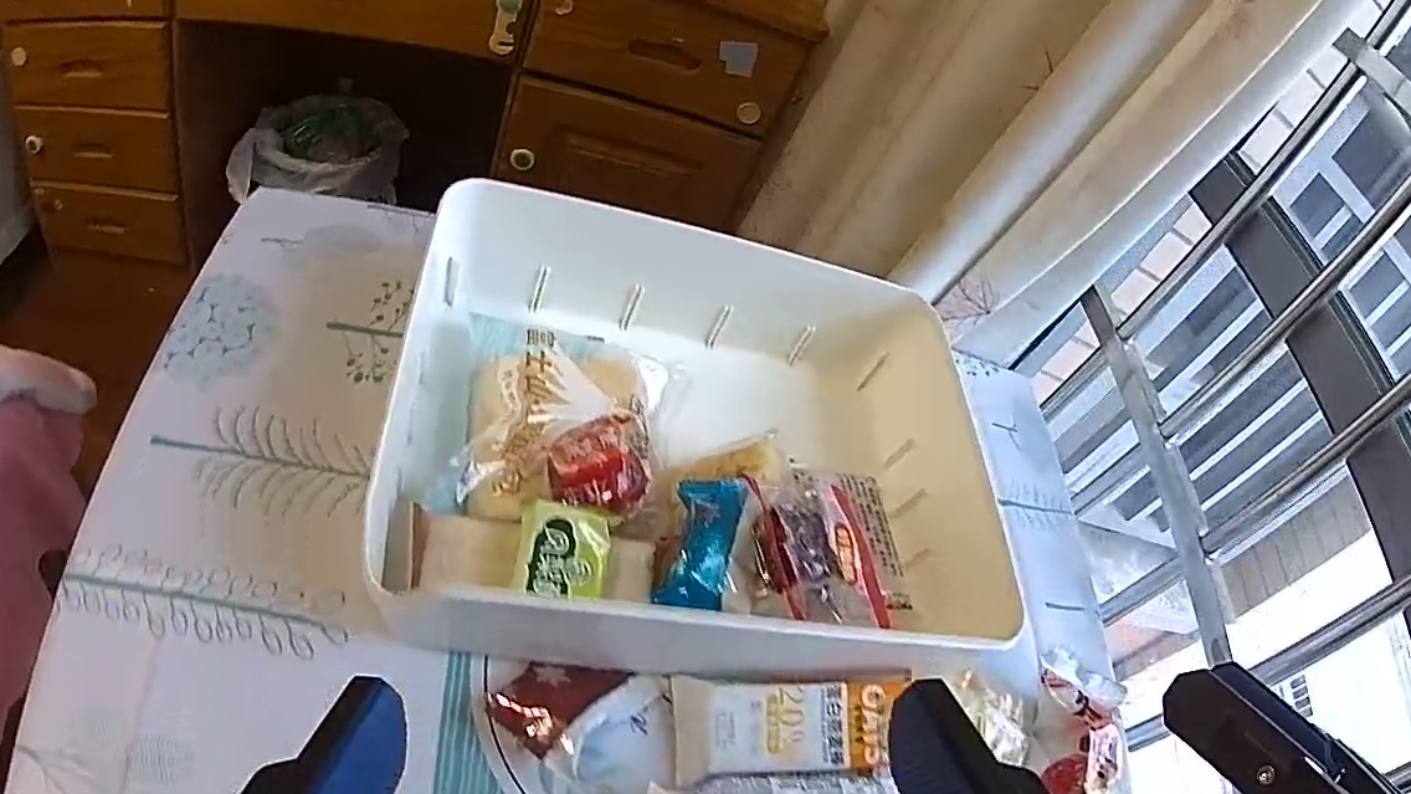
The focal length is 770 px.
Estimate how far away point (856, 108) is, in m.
0.695
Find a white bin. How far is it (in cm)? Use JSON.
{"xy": [521, 625], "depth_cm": 30.2}
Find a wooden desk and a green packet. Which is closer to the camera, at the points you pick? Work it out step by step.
Wooden desk: at (396, 10), depth ≈ 76.6 cm
Green packet: at (567, 553), depth ≈ 33.4 cm
Compare the depths: 33.4 < 76.6
Closer to the camera: green packet
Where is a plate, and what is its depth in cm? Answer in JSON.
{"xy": [521, 787], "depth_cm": 32.5}
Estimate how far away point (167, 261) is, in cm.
109.8
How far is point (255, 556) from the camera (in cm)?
34.0
